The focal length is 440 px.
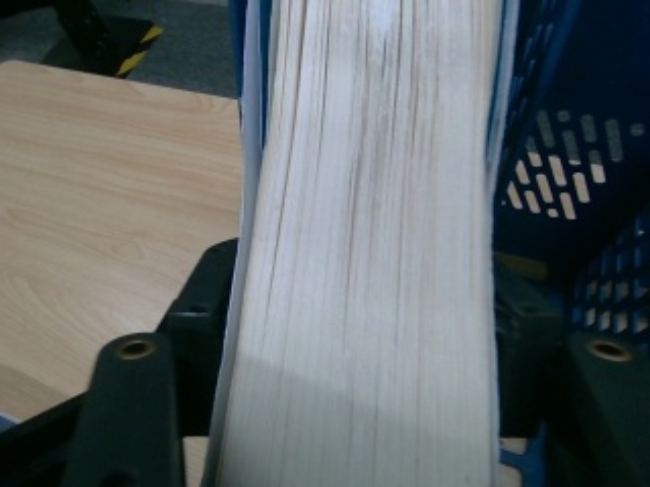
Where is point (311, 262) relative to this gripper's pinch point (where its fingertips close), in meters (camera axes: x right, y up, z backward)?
(-0.005, 0.003, 0.040)

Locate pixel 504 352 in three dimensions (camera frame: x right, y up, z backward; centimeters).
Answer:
(2.9, -1.8, -7.4)

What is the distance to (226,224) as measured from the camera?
36.8 centimetres

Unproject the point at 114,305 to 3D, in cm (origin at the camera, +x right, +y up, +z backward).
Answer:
(-16.6, -4.9, -33.9)

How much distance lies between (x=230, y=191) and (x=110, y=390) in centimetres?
33.8

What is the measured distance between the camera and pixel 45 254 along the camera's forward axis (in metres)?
0.367

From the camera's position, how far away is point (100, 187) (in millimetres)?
398

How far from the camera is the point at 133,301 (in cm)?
34.0

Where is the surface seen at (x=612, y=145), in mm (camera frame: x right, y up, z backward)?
(144, 49, -227)

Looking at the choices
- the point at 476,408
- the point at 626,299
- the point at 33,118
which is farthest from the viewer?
the point at 33,118

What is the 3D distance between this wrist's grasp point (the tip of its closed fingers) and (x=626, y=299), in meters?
0.184

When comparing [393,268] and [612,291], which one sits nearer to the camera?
[393,268]

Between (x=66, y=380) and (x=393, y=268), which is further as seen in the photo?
(x=66, y=380)

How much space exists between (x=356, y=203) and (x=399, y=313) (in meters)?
0.020

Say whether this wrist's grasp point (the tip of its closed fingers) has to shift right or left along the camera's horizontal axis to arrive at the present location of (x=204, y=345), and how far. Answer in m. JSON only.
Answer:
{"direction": "left", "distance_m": 0.023}

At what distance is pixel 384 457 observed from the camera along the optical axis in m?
0.062

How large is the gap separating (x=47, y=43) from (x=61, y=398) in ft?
5.391

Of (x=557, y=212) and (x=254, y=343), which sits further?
(x=557, y=212)

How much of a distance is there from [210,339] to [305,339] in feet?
0.052

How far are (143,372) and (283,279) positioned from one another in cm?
2.5

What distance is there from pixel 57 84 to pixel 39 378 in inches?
13.04

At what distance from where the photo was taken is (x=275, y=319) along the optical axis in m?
0.070

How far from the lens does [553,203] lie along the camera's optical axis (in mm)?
277

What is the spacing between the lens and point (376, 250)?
0.242 feet

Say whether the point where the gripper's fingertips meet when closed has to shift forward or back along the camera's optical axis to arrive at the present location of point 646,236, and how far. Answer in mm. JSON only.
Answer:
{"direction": "forward", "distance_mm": 107}

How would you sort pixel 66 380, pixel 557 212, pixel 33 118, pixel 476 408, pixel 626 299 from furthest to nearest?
pixel 33 118 → pixel 66 380 → pixel 557 212 → pixel 626 299 → pixel 476 408

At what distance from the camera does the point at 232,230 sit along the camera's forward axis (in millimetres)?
364
